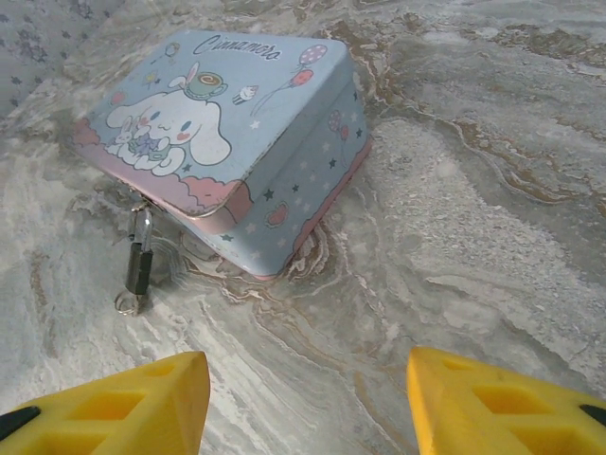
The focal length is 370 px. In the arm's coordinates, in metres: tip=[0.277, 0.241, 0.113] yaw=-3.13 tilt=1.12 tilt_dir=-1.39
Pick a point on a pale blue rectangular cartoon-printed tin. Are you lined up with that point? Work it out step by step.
Pale blue rectangular cartoon-printed tin: at (239, 130)
Where the gripper would land if it went straight down: (382, 426)
Offset right in the image: about -0.040 m
Offset up in the image: about 0.130 m
Image right, in the arm's axes = (cos(yaw), sin(yaw)) = (cos(-3.13), sin(-3.13)) = (-1.000, -0.012)
Image up, in the arm's axes = (-sin(yaw), cos(yaw)) = (0.012, -1.000)
Move = offset right * image right + offset up * image up = -0.040 * (-1.000, -0.012) + 0.130 * (0.012, -1.000) = (0.042, -0.130) m
New position = tip + move = (0.277, 0.241) + (0.042, -0.130) = (0.319, 0.111) m
Distance to move = sqrt(0.042^2 + (-0.130)^2) = 0.137 m
Lined up (within 0.02 m)? 0.137 >= 0.02, so no
